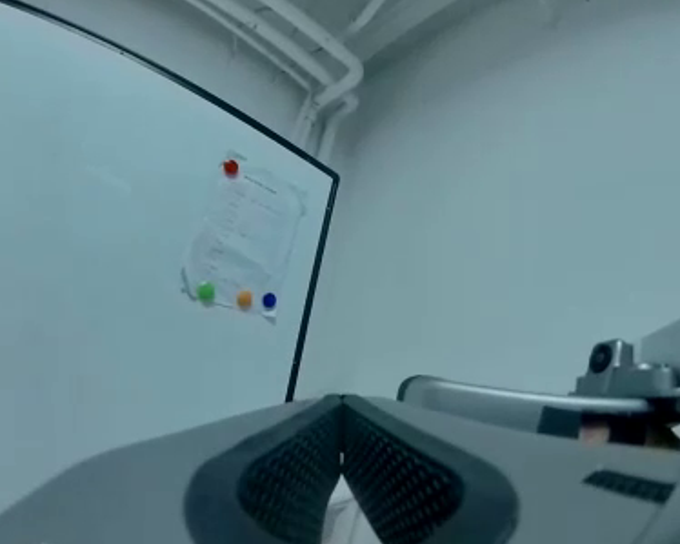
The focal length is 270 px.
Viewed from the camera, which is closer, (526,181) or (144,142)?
(144,142)

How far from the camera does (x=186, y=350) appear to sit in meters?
0.430

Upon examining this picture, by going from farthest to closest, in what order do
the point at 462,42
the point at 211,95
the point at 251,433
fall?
the point at 462,42 → the point at 211,95 → the point at 251,433

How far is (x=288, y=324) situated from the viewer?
57.5 centimetres

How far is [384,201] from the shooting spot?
148.0 cm

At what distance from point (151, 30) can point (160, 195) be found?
151.7 centimetres

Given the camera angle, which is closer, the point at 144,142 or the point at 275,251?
the point at 144,142

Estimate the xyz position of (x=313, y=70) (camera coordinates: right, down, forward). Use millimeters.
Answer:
(-161, -1249, 1451)

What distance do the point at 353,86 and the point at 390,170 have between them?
0.553 m

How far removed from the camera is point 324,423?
0.329 ft

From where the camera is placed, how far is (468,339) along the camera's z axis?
0.969m

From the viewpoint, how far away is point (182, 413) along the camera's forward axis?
1.363 ft

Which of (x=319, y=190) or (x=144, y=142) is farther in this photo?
(x=319, y=190)

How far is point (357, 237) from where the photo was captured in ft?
5.011

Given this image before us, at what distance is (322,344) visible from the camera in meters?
1.438

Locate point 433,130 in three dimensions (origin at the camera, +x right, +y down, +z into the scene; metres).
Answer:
(0.529, -0.794, 1.387)

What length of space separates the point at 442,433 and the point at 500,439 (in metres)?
0.020

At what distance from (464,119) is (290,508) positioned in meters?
1.626

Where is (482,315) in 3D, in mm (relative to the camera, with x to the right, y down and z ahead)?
(533, 167, 959)

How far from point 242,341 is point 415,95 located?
1806mm

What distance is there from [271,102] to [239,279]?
153.0 centimetres

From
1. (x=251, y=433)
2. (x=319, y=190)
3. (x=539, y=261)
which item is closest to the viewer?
(x=251, y=433)

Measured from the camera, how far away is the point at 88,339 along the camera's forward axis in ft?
1.058
